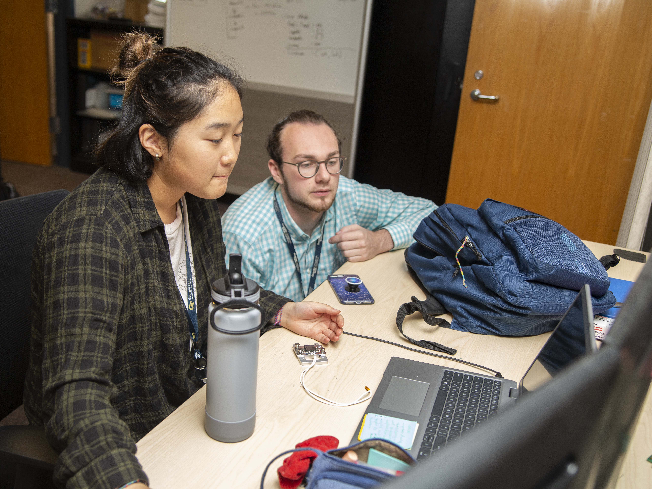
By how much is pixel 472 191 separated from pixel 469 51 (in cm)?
81

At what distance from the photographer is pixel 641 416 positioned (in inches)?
38.1

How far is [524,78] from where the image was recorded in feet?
9.76

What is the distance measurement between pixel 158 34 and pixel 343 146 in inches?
87.4

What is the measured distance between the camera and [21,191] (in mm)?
3936

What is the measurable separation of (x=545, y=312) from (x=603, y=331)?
0.50 feet

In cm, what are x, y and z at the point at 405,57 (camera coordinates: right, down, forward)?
(49, -116, 333)

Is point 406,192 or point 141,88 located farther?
point 406,192

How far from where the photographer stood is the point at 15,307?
1.04 metres

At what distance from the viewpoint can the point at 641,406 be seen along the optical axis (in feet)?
1.92

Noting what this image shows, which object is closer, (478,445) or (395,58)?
(478,445)

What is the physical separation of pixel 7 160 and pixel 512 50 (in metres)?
4.31

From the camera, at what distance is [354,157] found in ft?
11.4

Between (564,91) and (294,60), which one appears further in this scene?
(294,60)

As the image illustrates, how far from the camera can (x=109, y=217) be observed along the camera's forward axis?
941 mm

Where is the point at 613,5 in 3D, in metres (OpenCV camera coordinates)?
(1.45, -1.21, 2.74)

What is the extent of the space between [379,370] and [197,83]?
0.66 meters

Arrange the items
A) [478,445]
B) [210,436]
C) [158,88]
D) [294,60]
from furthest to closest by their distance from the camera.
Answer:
1. [294,60]
2. [158,88]
3. [210,436]
4. [478,445]

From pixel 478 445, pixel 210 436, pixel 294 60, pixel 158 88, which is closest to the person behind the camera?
pixel 478 445

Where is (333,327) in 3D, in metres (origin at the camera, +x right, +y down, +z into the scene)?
(0.02, 0.18, 1.15)

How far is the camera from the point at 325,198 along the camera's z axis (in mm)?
1702

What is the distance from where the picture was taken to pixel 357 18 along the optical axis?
3.32 metres

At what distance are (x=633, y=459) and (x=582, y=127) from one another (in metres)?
2.45
